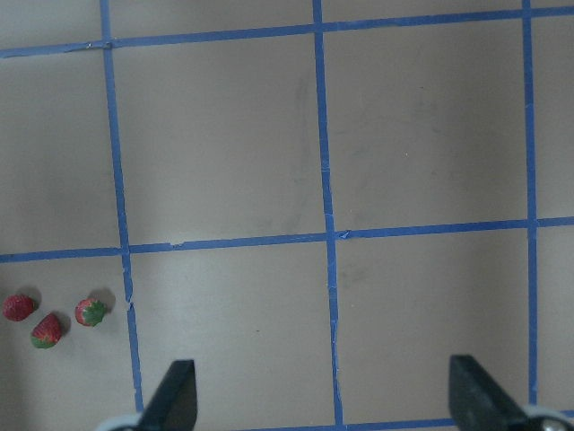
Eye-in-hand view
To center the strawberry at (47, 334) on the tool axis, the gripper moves 29 centimetres to the left and 11 centimetres down.
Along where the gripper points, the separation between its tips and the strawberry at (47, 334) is 30 centimetres.
